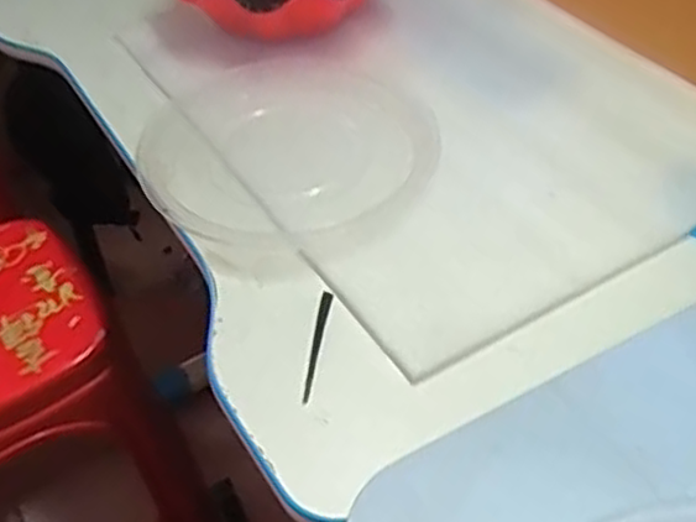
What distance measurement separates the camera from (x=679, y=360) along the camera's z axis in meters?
0.46

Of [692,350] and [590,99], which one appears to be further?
[590,99]

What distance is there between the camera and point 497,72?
728 mm

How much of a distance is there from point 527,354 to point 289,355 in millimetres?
156

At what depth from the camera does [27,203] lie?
1.45 meters

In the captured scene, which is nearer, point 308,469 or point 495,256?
point 308,469

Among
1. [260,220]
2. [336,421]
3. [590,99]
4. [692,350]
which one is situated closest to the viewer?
[692,350]

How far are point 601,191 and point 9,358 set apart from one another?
1.917 ft

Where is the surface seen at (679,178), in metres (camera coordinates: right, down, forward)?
(0.250, -0.062, 0.647)

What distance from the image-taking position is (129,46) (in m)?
0.81

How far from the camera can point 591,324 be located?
577 millimetres

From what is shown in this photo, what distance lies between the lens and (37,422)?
0.84 m

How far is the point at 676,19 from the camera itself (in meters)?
0.74

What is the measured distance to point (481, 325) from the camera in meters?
0.56

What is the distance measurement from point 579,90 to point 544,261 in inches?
7.67

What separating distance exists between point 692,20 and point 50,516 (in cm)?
114.3

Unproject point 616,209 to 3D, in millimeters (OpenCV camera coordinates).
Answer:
(195, -37, 622)

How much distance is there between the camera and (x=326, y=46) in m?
0.75

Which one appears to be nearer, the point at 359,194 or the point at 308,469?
the point at 308,469

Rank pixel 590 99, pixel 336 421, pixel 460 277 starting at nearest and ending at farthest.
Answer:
pixel 336 421
pixel 460 277
pixel 590 99

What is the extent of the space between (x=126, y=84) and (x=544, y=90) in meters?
0.38

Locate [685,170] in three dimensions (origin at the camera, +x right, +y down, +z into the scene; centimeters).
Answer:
(25.8, -6.9, 65.4)

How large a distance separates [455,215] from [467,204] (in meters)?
0.01
